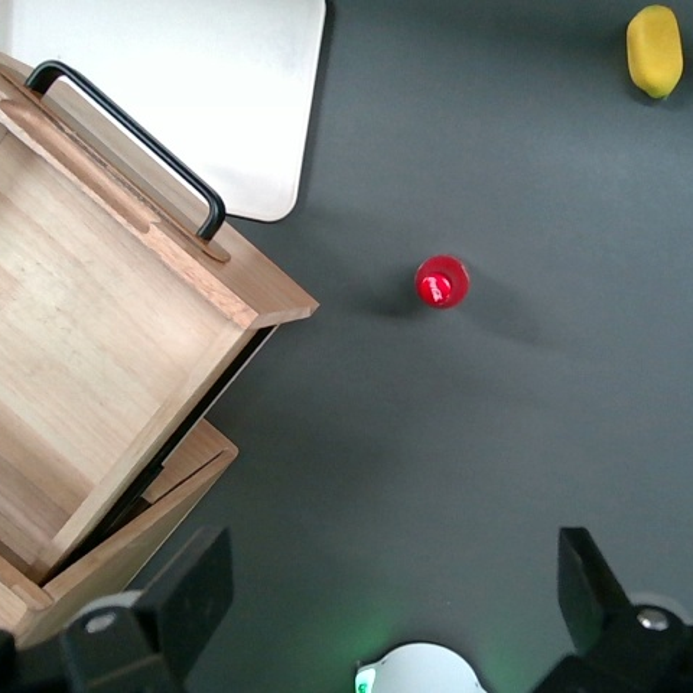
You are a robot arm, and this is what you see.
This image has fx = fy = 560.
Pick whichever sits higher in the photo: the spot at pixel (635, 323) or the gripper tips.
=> The spot at pixel (635, 323).
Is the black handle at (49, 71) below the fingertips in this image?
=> No.
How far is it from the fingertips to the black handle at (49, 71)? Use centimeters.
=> About 41.5 centimeters.
